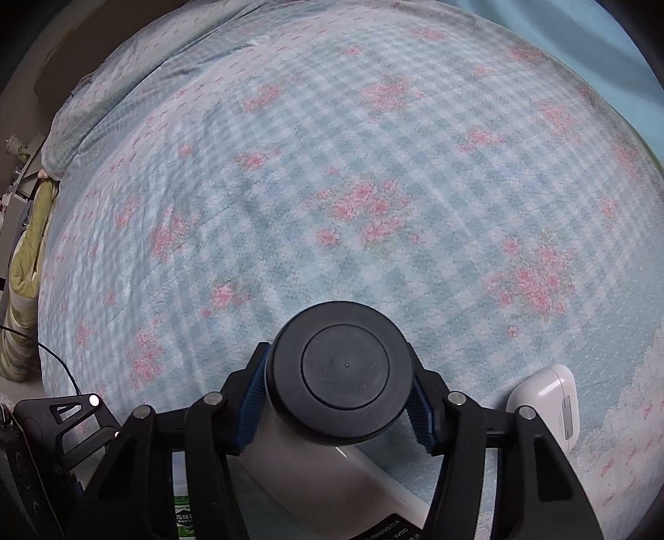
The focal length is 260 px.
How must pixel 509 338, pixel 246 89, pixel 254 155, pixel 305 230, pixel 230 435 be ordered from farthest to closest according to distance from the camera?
pixel 246 89 → pixel 254 155 → pixel 305 230 → pixel 509 338 → pixel 230 435

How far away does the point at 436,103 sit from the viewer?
143 millimetres

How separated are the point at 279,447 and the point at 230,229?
135 mm

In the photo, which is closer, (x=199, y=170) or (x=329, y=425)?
(x=329, y=425)

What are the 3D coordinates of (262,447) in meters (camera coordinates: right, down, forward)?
(-0.036, 0.085, 0.108)

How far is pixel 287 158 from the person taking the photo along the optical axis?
159 millimetres

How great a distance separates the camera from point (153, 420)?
0.057m

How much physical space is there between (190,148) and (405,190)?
0.686ft

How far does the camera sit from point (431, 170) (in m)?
0.132

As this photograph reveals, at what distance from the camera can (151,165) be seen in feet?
0.698

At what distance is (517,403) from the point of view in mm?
85

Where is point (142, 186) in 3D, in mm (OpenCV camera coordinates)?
(-209, -107, 207)

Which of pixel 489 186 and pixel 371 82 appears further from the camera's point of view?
pixel 371 82

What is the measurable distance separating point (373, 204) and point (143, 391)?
0.722ft

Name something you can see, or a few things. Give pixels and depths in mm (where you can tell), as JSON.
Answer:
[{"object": "checked floral bedspread", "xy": [353, 187], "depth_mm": 141}, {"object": "earbud case", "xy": [547, 403]}, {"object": "black lid", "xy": [344, 366], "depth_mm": 78}]

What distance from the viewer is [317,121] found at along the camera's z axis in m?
0.161

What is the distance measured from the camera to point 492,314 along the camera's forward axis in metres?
0.108

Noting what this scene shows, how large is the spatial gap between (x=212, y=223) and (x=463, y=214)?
0.162 meters
